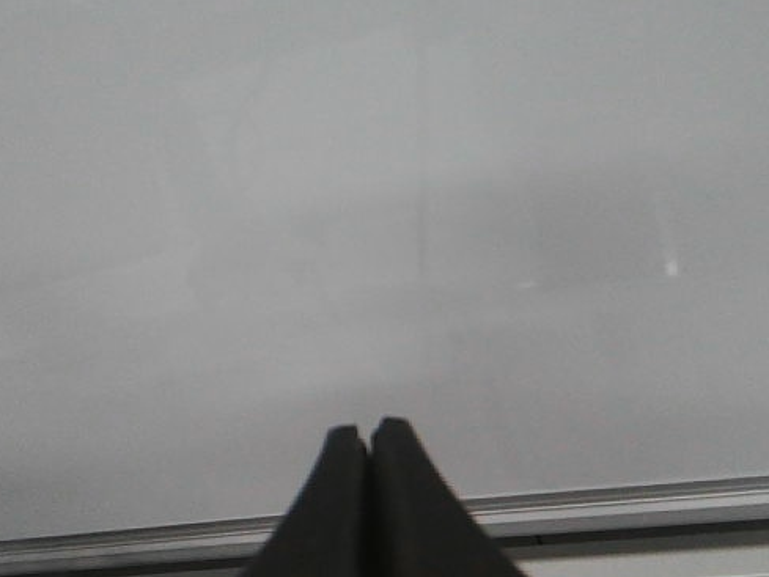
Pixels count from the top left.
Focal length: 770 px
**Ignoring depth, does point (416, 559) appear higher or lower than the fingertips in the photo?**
Lower.

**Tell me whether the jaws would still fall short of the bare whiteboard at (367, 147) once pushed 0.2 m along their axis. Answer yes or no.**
No.

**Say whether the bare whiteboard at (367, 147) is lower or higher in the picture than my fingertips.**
Higher.

